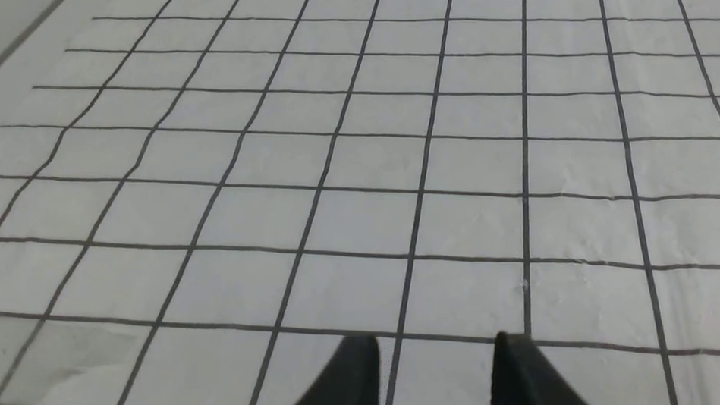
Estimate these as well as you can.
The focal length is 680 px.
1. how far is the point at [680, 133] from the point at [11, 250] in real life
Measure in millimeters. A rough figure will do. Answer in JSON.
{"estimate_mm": 314}
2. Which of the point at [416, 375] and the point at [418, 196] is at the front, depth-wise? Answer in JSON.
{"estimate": "point at [416, 375]"}
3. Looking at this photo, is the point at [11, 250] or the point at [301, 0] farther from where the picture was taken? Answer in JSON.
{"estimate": "point at [301, 0]"}
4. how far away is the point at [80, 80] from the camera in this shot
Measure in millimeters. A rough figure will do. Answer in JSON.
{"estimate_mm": 415}
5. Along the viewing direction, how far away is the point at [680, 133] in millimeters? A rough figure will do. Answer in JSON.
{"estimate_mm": 326}
